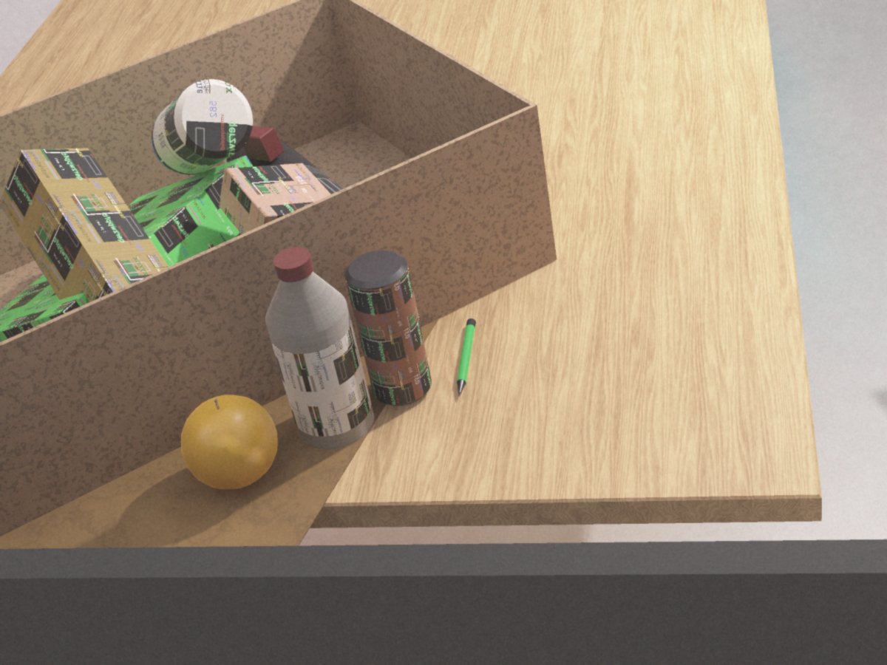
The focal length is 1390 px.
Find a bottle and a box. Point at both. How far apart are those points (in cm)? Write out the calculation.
Bottle: at (317, 355), depth ≈ 112.0 cm
Box: at (77, 224), depth ≈ 119.9 cm
Gap in the image plane ≈ 24.2 cm
Depth gap = 119.9 - 112.0 = 7.9 cm
Straight-line distance = √(gap in the image plane² + depth gap²) = √(24.2² + 7.9²) = 25.5 cm
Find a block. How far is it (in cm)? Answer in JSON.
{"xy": [263, 144], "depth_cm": 138.7}
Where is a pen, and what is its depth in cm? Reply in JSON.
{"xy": [466, 355], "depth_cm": 124.2}
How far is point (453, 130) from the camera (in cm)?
141.9
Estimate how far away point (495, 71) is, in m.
1.693
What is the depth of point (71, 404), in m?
1.135
